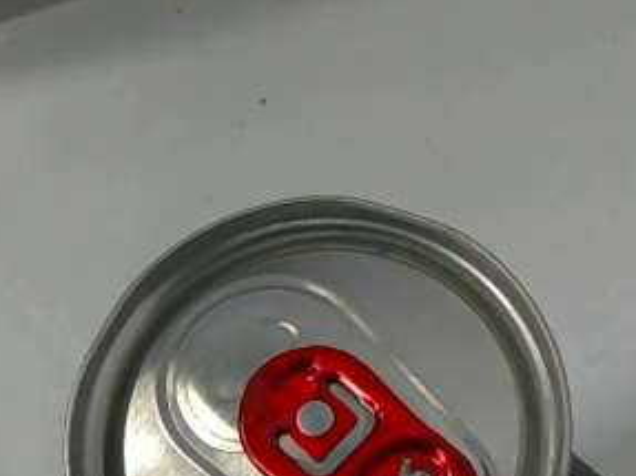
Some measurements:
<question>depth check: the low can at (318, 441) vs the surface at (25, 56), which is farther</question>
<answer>The surface at (25, 56).</answer>
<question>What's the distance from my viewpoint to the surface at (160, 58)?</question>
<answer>40.5 centimetres.</answer>
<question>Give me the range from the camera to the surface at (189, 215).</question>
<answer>35.4 centimetres.</answer>
